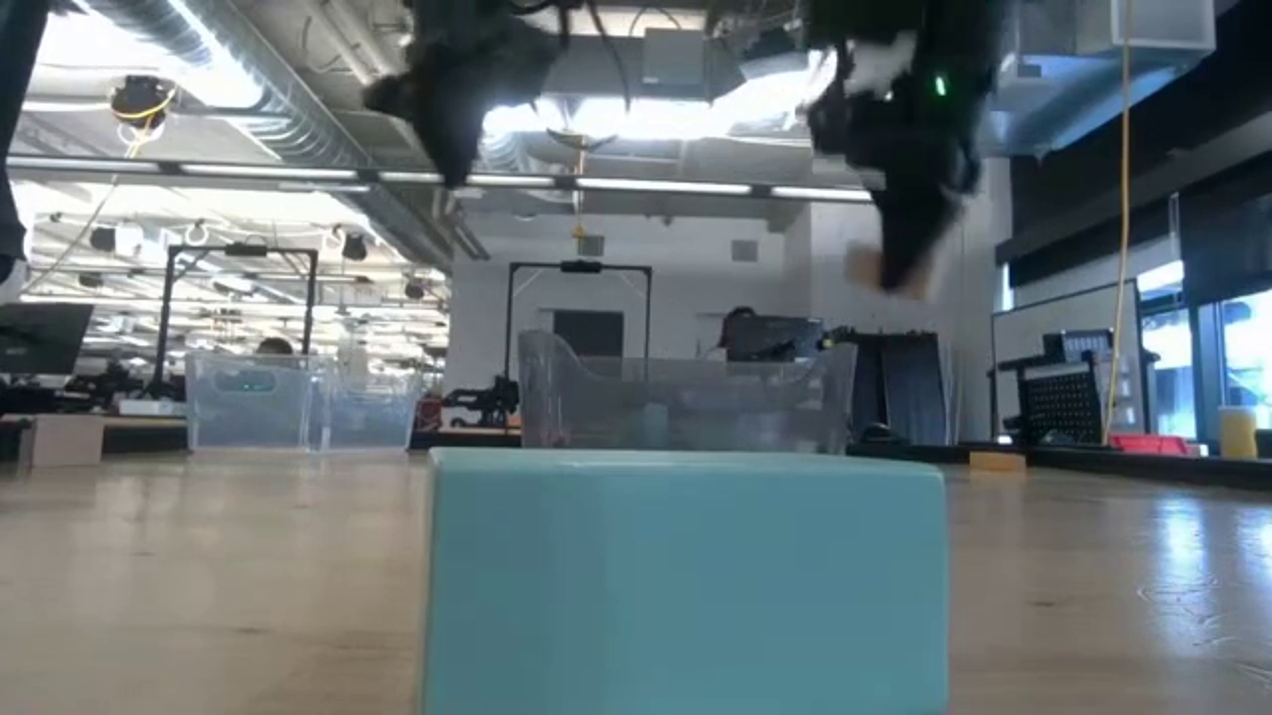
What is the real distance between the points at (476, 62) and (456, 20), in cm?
3.9
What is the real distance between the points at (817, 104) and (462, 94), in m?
0.256
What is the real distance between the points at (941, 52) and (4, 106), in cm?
58.4
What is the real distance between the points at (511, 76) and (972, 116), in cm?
34.5
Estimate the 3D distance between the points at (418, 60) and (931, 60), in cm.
36.4
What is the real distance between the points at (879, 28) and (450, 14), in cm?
29.8
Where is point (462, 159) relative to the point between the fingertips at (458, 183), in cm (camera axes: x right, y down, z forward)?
0.6, -1.5, -1.3
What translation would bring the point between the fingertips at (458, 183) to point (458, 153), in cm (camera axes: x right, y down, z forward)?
0.4, -1.8, -1.6
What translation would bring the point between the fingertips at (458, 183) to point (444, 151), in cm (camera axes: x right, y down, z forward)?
-1.1, -2.5, 0.0
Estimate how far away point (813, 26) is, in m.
0.426
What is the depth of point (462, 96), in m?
0.481
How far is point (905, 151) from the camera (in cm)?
36.7
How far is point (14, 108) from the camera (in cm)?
41.1
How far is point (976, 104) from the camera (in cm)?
41.0
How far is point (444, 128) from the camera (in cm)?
47.6
